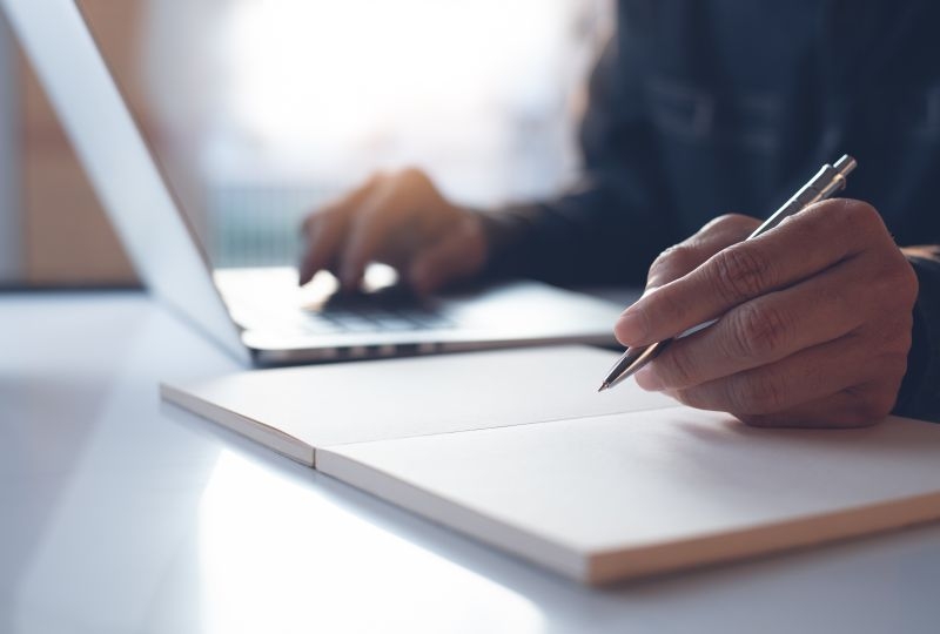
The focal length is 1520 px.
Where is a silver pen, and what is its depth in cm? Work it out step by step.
Pixel: (790, 208)
Opposite edges: (599, 391), (848, 156)
Apparent size = sqrt((848 - 599)^2 + (391 - 156)^2) = 342 px
Real size ≈ 12.0 cm
Distance from the camera = focal length * real size / apparent size = 1520 * 12.0 / 342 = 53.3 cm
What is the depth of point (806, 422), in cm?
49.6
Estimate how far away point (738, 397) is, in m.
0.489
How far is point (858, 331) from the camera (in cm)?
50.6
